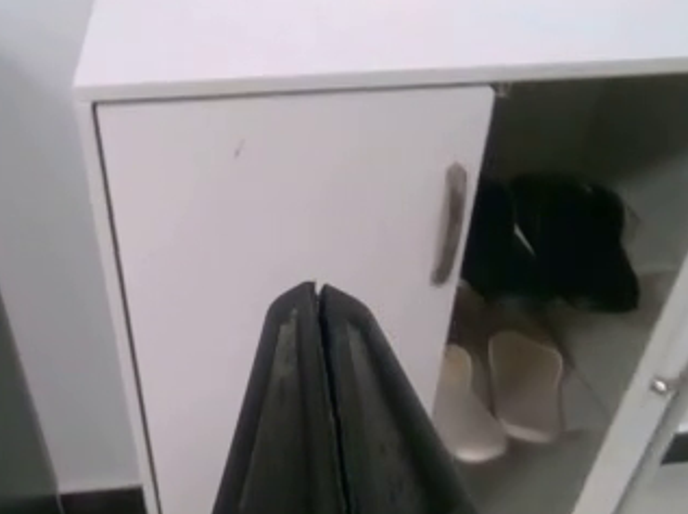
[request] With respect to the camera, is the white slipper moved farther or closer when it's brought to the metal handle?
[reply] closer
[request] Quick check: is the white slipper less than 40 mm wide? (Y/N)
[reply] N.
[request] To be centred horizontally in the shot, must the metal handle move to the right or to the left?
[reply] left
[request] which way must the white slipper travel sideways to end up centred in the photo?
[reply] left
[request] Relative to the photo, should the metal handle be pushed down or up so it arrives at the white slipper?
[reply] down
